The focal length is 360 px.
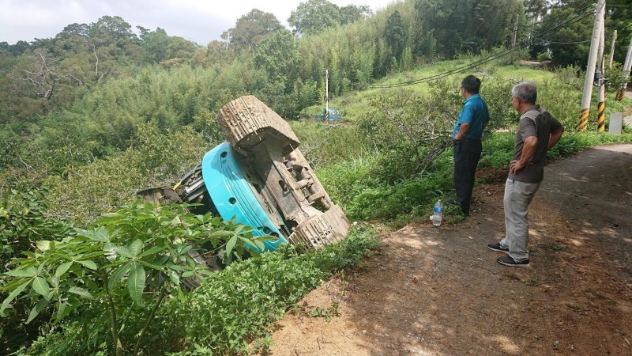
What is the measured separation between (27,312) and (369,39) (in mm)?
37482

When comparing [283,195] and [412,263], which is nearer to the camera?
[412,263]

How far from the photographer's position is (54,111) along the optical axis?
119ft

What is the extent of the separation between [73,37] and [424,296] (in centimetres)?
7183

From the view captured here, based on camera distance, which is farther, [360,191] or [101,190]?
[101,190]

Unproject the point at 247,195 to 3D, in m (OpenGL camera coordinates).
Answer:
(-0.97, -0.24, -5.09)

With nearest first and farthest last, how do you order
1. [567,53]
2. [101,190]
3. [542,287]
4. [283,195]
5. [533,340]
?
[533,340] → [542,287] → [283,195] → [101,190] → [567,53]

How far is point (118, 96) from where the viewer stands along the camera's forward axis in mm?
35469

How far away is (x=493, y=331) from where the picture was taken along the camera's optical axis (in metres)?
2.79

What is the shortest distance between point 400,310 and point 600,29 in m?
13.2

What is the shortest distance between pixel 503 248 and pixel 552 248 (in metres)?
0.61

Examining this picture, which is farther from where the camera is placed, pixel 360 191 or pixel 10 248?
pixel 360 191

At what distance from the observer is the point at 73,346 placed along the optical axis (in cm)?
260

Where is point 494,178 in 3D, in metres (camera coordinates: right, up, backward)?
(3.16, -0.01, -6.32)

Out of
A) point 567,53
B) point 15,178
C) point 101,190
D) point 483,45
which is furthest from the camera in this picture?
point 483,45

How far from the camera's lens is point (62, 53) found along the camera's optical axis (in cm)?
5241

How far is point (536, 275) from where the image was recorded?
3486mm

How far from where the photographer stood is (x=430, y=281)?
349cm

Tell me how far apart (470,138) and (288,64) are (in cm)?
3211

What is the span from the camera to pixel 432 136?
290 inches

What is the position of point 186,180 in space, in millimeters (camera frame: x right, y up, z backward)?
(-2190, -47, -6059)

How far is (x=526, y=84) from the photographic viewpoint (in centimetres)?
345

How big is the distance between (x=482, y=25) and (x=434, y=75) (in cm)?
1149
